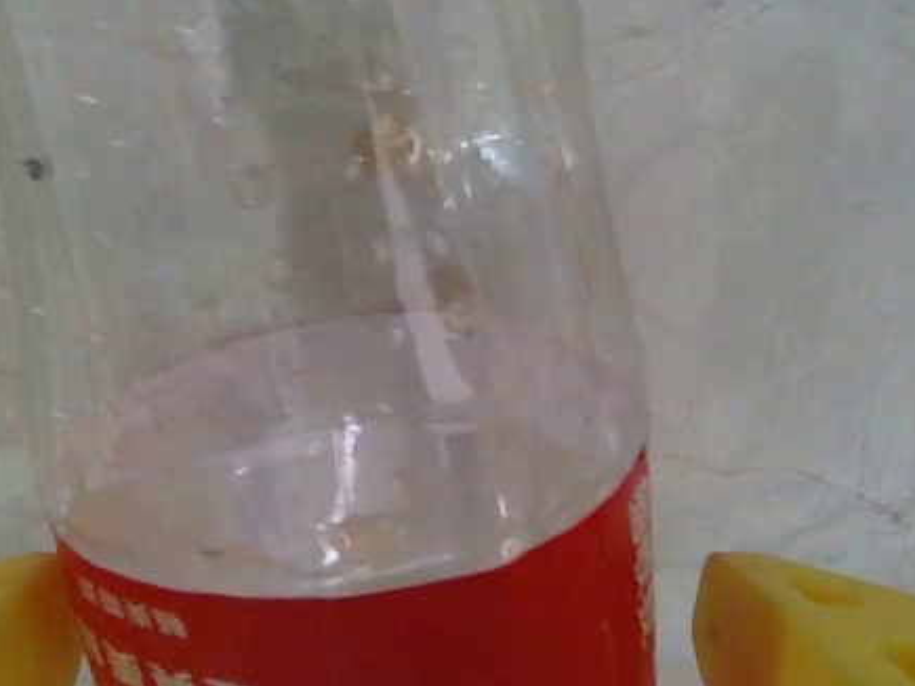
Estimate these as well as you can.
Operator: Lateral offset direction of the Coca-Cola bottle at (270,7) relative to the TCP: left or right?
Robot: Left
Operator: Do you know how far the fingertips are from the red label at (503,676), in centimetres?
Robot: 2.4 centimetres
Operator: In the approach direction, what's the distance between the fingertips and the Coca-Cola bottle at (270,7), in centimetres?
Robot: 4.3 centimetres
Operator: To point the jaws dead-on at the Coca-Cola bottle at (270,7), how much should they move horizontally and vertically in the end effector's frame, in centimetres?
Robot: Left by 1.5 centimetres / up by 5.8 centimetres
